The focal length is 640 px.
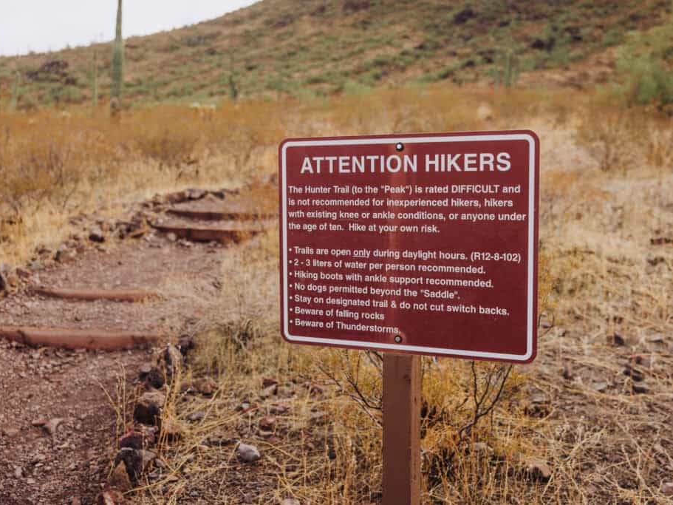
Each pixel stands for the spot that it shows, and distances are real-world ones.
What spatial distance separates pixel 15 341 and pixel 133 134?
21.8ft

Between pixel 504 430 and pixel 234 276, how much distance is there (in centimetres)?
277

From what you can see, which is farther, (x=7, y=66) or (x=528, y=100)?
(x=7, y=66)

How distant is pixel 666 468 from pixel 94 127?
398 inches

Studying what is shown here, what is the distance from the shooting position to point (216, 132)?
11.0 m

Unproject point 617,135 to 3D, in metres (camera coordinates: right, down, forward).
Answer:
(4.23, -1.76, 9.55)

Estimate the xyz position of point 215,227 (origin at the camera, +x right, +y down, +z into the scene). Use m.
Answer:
(-1.35, -0.28, 7.14)

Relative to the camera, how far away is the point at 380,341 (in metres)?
2.09

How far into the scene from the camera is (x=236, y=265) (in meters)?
5.67

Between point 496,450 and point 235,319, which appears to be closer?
point 496,450

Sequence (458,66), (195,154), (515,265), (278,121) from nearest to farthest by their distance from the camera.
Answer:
(515,265), (195,154), (278,121), (458,66)

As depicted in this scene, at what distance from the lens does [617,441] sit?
305 centimetres

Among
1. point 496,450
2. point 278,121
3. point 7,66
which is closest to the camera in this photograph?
point 496,450

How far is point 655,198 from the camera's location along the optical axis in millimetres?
7318

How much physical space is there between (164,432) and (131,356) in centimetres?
115

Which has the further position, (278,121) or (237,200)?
(278,121)

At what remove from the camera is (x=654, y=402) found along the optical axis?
3.36 m

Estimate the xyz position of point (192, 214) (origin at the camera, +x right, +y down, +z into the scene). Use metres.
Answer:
(-1.71, -0.46, 7.62)

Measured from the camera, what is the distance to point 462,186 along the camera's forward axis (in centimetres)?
195

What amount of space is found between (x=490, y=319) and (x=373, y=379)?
1444 millimetres

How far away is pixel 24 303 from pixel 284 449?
2997mm

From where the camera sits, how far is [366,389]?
3275mm

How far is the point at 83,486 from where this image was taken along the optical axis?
3.00 metres
